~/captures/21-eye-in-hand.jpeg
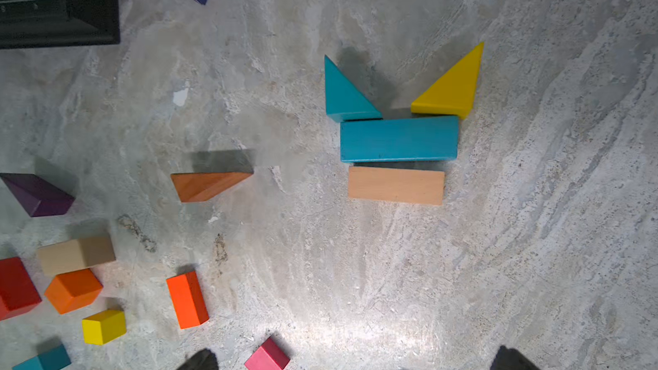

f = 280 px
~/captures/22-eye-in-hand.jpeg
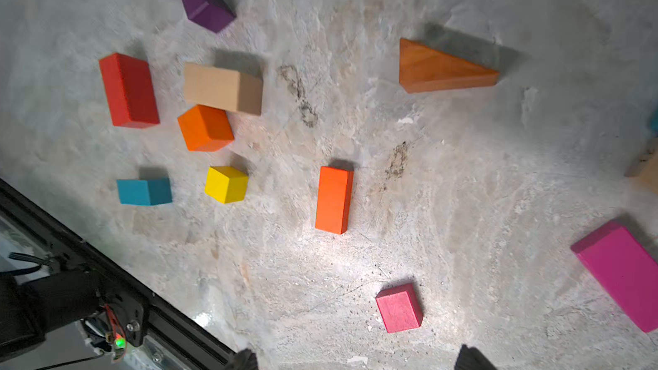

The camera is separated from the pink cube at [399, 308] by 8.9 inches.
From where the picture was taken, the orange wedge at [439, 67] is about 7.1 inches away.
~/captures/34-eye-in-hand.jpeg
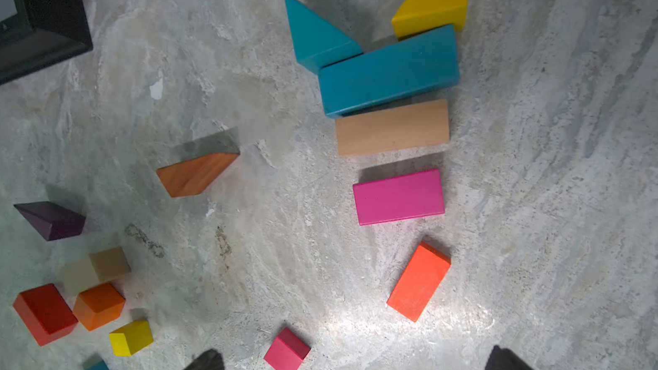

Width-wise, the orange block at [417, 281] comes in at 1.0 inches.
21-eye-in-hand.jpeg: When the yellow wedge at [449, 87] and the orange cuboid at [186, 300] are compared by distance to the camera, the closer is the yellow wedge.
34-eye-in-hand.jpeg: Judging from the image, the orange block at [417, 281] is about 2.0 inches long.
